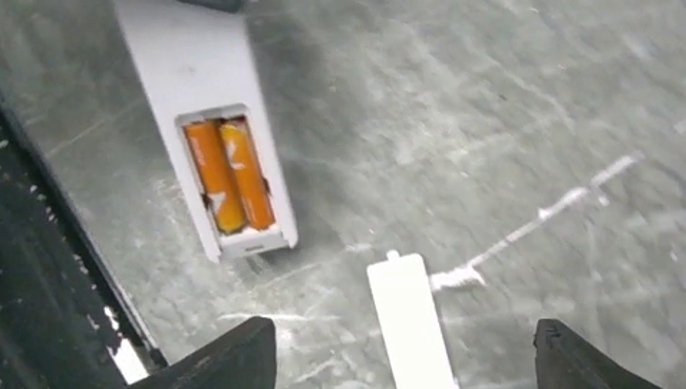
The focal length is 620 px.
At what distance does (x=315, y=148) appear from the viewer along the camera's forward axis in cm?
27.5

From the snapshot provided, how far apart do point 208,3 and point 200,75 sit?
2.6 cm

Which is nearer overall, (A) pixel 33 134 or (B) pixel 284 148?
(B) pixel 284 148

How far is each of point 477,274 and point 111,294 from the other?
0.525 ft

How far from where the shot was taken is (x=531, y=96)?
0.847 feet

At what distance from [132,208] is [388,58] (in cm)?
13.0

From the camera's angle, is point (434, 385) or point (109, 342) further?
point (109, 342)

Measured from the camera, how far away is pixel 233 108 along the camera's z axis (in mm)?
217

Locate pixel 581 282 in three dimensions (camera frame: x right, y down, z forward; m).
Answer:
(0.098, 0.036, 0.244)

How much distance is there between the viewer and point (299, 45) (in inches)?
11.09

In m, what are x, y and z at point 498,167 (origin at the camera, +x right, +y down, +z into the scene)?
(0.065, -0.011, 0.257)

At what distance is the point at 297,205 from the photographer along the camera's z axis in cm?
27.3

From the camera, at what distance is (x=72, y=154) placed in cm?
29.7

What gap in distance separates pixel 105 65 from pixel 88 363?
0.132 meters

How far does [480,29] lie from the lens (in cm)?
26.6

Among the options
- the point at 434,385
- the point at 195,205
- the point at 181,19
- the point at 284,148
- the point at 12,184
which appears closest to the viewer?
the point at 181,19

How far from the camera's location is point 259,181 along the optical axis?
0.232 m

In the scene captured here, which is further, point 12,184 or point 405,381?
point 12,184

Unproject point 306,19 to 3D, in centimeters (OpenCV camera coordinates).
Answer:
(-1.5, -7.5, 28.2)

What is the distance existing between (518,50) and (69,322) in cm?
22.8

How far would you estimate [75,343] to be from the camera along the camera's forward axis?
0.285 m

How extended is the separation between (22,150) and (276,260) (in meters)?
0.127

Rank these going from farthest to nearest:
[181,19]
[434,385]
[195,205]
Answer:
[434,385] → [195,205] → [181,19]
